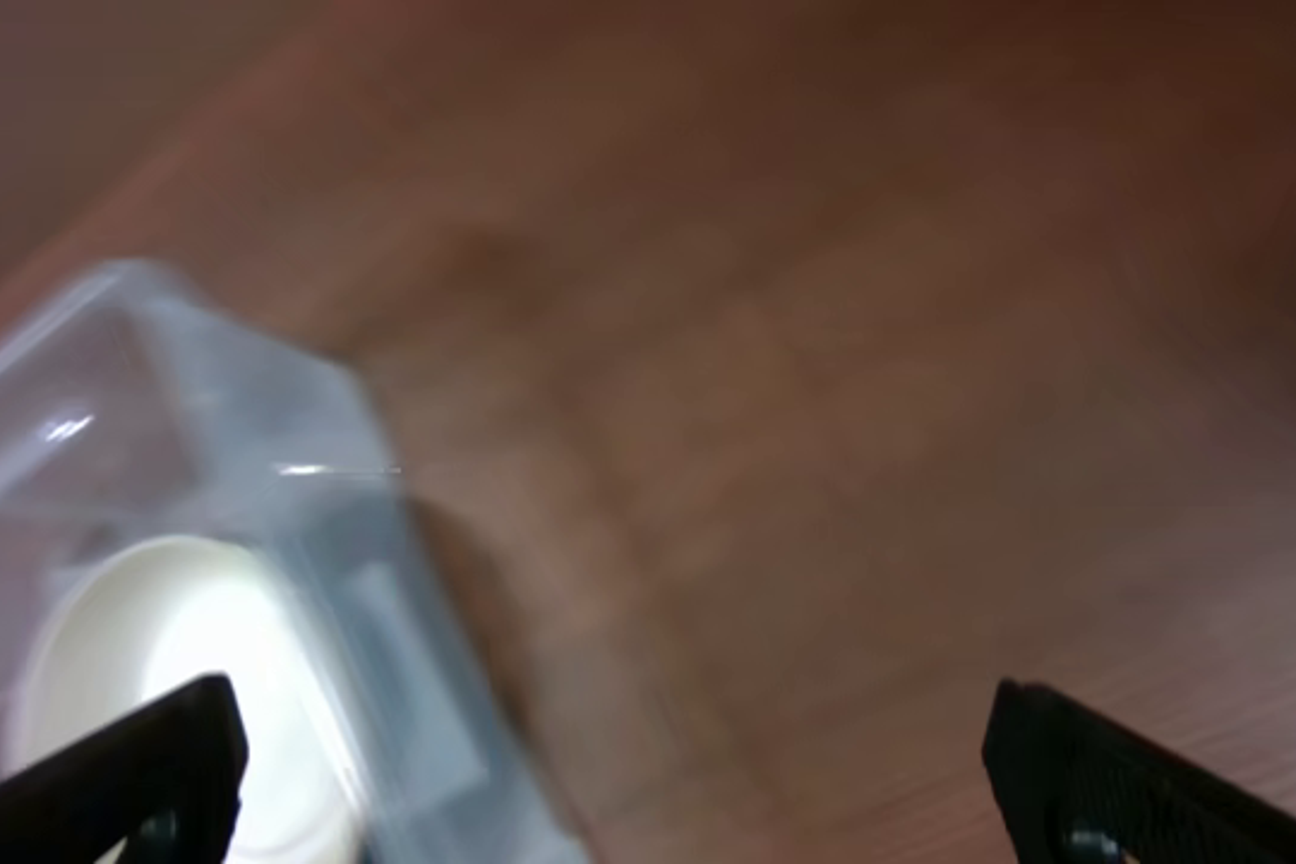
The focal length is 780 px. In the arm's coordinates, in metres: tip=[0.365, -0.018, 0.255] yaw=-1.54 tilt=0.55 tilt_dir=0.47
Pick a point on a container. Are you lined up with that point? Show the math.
Container: pixel (142, 423)
Where the gripper would land: (786, 545)
Offset right in the picture ≈ -0.302 m
Offset up in the picture ≈ 0.055 m
Picture right, in the arm's axes = (cos(yaw), sin(yaw)) = (cos(-1.54), sin(-1.54)) = (0.031, -1.000)
Picture up, in the arm's axes = (-sin(yaw), cos(yaw)) = (1.000, 0.031)
Move = offset right × picture right + offset up × picture up = -0.302 × (0.031, -1.000) + 0.055 × (1.000, 0.031) = (0.046, 0.304) m
New position = tip + move = (0.365, -0.018) + (0.046, 0.304) = (0.411, 0.286) m
Length of the move = √(0.046² + 0.304²) = 0.307 m
Lined up (within 0.02 m)? 0.307 ≥ 0.02, so no
